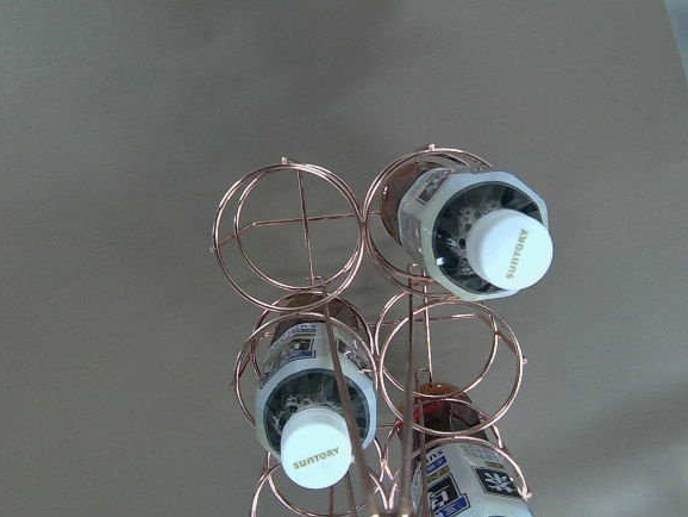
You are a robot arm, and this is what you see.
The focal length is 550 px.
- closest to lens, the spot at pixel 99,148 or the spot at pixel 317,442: the spot at pixel 317,442
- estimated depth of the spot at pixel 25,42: 444 mm
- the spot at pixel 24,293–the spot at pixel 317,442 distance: 344 mm
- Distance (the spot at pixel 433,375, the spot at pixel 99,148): 324 mm
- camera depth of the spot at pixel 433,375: 444 mm
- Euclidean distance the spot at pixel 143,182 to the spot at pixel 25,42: 143 mm
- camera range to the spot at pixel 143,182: 447 mm
